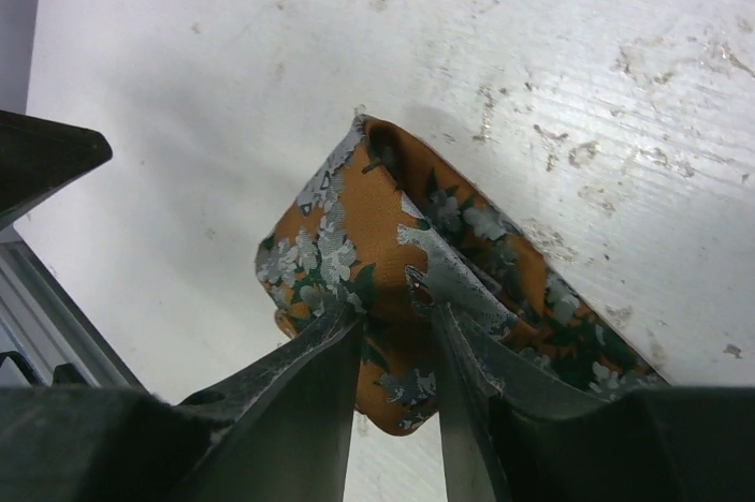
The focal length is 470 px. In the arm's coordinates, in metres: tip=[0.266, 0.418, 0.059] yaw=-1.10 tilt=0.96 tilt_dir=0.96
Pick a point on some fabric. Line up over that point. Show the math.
Fabric: pixel (390, 240)
Going straight down, the gripper lands at: (395, 310)
Error right in the picture ≈ 0.000 m
Error up in the picture ≈ 0.022 m
Picture right, in the arm's axes = (cos(yaw), sin(yaw)) = (cos(-1.10), sin(-1.10)) = (0.454, -0.891)
Picture up, in the arm's axes = (-sin(yaw), cos(yaw)) = (0.891, 0.454)
Move = error right * picture right + error up * picture up = 0.000 * (0.454, -0.891) + 0.022 * (0.891, 0.454) = (0.020, 0.010) m
Goal = tip + move = (0.266, 0.418) + (0.020, 0.010) = (0.286, 0.428) m
Length of the move = sqrt(0.020^2 + 0.010^2) = 0.022 m
Lined up to begin with (within 0.02 m)? 0.022 >= 0.02, so no
